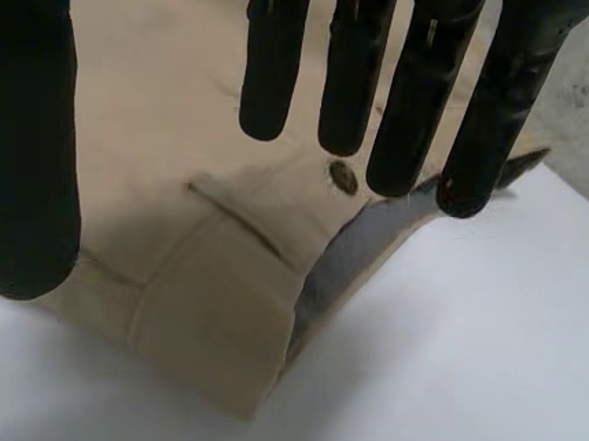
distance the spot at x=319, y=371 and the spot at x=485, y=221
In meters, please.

0.224 m

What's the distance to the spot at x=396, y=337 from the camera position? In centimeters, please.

29.9 cm

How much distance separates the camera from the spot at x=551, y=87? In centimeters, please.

57.9 cm

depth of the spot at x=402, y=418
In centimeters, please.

26.4 cm

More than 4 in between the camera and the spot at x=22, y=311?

yes

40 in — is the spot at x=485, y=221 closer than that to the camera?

yes

